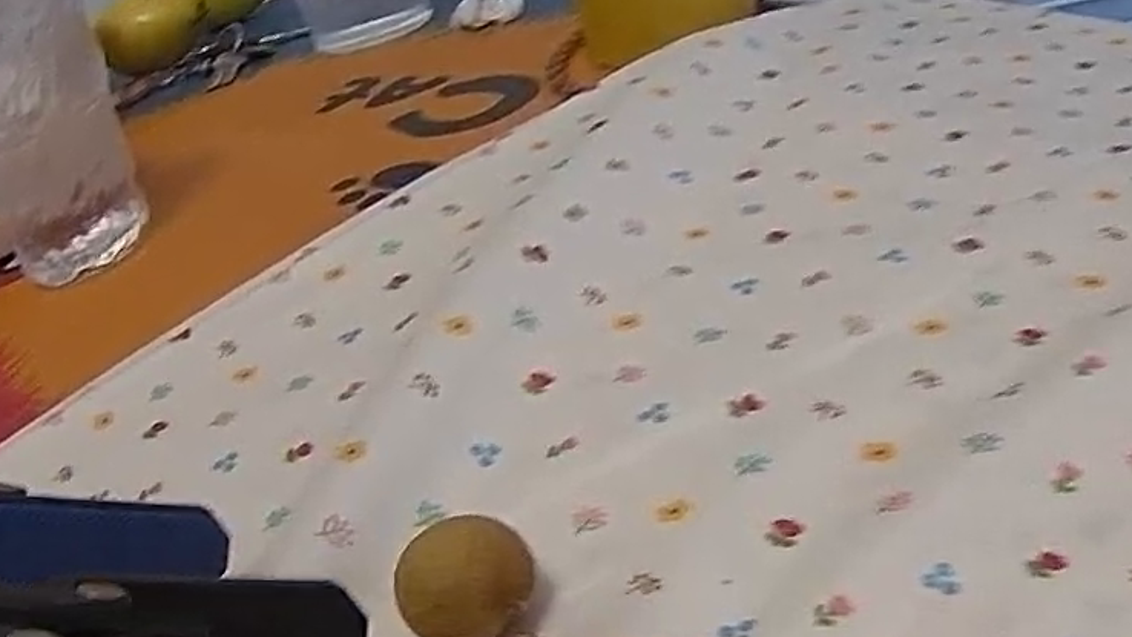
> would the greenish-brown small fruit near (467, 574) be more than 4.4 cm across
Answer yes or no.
no
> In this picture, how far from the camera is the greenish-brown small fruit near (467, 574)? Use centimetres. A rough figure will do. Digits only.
21
